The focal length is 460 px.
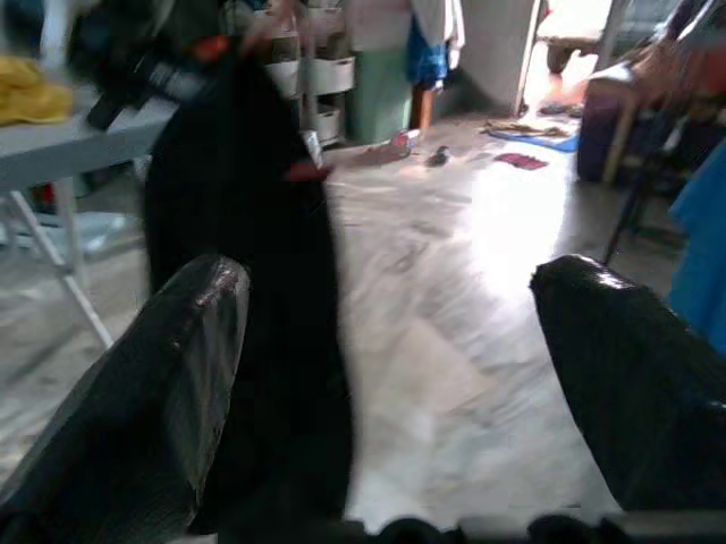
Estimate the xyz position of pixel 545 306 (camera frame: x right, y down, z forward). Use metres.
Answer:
(0.039, 0.009, 0.098)

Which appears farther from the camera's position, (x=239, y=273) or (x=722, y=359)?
(x=239, y=273)

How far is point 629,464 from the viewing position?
7.0 centimetres

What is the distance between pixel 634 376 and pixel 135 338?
0.243 feet

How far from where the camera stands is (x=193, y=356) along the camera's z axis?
0.07 meters

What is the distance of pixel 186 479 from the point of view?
6.7cm

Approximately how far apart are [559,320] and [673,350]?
0.090ft

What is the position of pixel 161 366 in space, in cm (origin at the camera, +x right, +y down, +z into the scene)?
(-2.7, 1.3, 6.1)

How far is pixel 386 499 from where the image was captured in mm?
913

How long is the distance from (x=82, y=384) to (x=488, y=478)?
40.23 inches

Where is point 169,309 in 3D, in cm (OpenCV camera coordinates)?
(-3.0, 0.7, 7.2)

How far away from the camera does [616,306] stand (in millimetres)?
75

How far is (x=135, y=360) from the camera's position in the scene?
62mm

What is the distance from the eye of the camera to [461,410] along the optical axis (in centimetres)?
108.8

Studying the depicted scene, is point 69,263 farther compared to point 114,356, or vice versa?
point 69,263

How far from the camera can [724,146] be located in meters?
0.77

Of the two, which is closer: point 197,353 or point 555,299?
point 197,353

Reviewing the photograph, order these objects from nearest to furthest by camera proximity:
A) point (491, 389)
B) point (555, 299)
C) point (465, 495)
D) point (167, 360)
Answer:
point (167, 360)
point (555, 299)
point (465, 495)
point (491, 389)

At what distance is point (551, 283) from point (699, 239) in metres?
0.89

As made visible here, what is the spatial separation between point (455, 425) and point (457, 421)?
0.045ft

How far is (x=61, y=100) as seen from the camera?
674 millimetres

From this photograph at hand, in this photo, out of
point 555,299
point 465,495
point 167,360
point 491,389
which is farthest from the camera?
point 491,389
